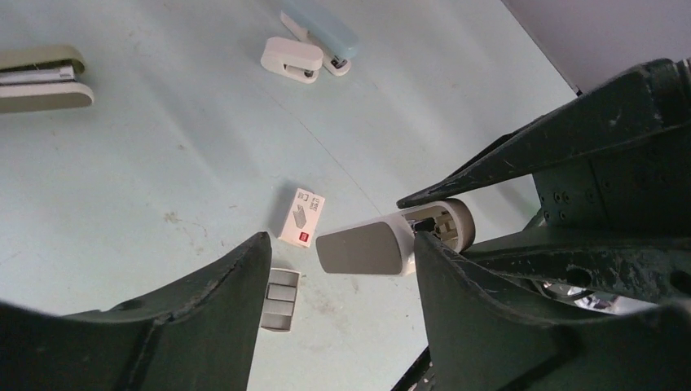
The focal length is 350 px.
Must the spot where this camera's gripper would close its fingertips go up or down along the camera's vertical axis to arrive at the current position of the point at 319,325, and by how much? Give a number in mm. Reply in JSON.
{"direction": "down", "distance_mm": 109}

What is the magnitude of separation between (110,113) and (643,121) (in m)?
0.393

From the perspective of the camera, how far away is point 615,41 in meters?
0.563

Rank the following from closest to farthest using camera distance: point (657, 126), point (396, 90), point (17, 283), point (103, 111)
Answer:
point (657, 126), point (17, 283), point (103, 111), point (396, 90)

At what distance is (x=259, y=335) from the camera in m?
0.324

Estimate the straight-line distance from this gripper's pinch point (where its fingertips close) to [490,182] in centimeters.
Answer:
7.0

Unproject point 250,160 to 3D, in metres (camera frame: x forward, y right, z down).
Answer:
(0.365, -0.102, -0.038)

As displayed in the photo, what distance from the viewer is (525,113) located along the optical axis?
1.727ft

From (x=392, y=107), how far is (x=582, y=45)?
0.408 m

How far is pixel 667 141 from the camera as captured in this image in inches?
4.43

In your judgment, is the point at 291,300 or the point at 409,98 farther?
the point at 409,98

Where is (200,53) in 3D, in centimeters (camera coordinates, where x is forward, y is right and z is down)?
(37.8, -16.0, -15.5)

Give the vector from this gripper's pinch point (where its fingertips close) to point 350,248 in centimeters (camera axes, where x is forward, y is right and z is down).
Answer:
(3.3, 0.4, 0.9)

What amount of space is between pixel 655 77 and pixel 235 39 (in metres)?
0.392

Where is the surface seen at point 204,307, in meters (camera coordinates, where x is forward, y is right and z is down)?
(0.078, -0.032, 0.025)

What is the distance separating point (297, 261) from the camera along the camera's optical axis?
13.91 inches

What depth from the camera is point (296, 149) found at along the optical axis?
15.16 inches

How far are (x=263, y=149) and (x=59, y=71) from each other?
0.187m

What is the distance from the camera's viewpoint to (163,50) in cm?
36.5

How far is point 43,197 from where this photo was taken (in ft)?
0.970

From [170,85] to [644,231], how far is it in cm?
39.2

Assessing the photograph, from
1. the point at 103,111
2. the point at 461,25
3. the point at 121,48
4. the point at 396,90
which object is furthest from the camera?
the point at 461,25

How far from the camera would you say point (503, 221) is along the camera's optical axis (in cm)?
45.8

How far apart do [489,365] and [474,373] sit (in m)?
0.010

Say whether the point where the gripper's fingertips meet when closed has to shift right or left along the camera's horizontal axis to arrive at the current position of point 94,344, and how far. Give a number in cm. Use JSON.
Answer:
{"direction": "left", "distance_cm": 3.2}

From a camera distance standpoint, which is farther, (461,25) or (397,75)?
(461,25)
